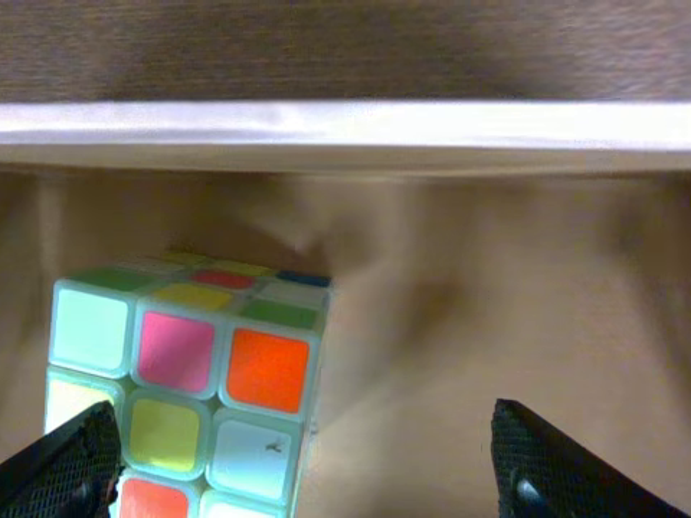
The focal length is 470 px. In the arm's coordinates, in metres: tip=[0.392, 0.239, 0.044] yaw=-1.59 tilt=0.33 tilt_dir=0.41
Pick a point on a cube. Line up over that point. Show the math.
Cube: pixel (183, 396)
Going straight down, the gripper lands at: (294, 423)
Offset right in the picture: about -0.024 m
Offset up in the picture: about 0.005 m
Picture right, in the arm's axes = (cos(yaw), sin(yaw)) = (cos(-1.59), sin(-1.59)) = (-0.019, -1.000)
Picture up, in the arm's axes = (-sin(yaw), cos(yaw)) = (1.000, -0.019)
Move = offset right * picture right + offset up * picture up = -0.024 * (-0.019, -1.000) + 0.005 * (1.000, -0.019) = (0.005, 0.024) m
Goal = tip + move = (0.392, 0.239) + (0.005, 0.024) = (0.397, 0.263) m
Length of the move = sqrt(0.005^2 + 0.024^2) = 0.025 m
Lined up before moving (within 0.02 m)? 0.025 >= 0.02, so no
